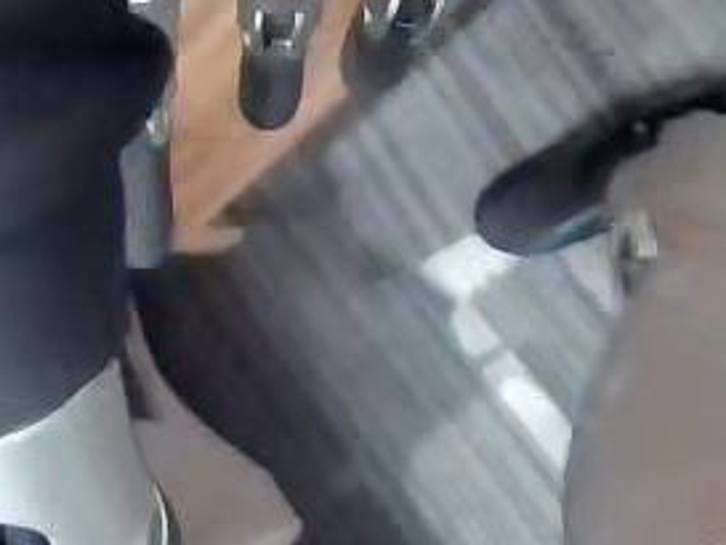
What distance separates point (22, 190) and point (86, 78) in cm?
1.1

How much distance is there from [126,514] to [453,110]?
21.64 inches

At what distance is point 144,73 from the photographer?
6.4 cm

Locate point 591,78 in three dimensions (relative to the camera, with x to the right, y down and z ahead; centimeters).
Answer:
(14.9, -13.2, 60.4)

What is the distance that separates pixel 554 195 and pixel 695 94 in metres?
0.104

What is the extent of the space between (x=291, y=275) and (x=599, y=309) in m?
0.221

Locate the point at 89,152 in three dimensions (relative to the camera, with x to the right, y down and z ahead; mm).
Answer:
(-22, -10, 61)

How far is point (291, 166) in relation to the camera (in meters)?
0.650

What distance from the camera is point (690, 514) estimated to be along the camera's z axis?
0.214 meters

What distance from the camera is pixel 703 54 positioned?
59.0cm

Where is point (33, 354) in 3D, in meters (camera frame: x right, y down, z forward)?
(-0.033, 0.008, 0.075)

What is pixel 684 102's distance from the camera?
593mm

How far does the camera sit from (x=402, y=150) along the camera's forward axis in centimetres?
63.3

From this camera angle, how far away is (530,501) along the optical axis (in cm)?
61.8

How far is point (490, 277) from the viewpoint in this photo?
62.2cm

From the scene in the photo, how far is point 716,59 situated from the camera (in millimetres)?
589

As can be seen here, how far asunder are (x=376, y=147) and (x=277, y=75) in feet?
1.575
